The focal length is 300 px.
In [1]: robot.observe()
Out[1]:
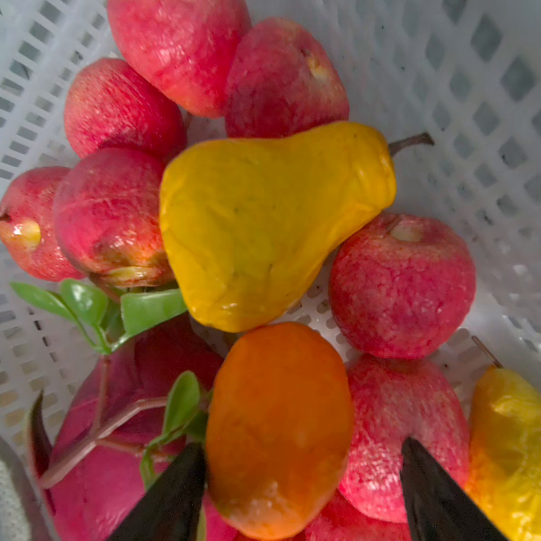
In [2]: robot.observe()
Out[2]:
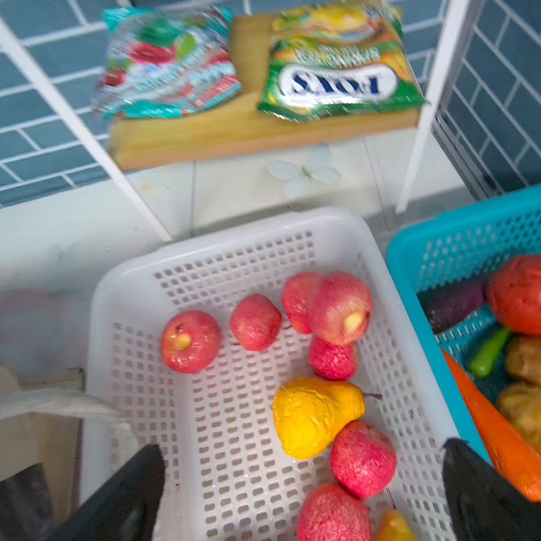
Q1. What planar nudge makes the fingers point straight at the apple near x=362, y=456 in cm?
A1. 5.5 centimetres to the right; 14.5 centimetres down

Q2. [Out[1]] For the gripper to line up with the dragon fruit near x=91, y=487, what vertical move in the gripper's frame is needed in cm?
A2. 2.6 centimetres down

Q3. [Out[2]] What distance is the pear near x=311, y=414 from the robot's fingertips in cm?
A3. Roughly 17.0 centimetres

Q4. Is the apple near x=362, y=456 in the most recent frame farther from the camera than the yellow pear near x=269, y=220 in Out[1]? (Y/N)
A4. Y

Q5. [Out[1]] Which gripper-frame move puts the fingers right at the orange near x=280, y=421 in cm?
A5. 0.3 centimetres to the left; 2.5 centimetres up; 0.9 centimetres back

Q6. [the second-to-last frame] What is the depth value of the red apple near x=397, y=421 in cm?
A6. Roughly 10.8 centimetres

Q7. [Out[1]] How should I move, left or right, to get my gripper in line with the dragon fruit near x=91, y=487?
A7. Left

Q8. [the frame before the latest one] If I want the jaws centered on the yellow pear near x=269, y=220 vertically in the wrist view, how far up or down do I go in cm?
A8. 6.3 centimetres up

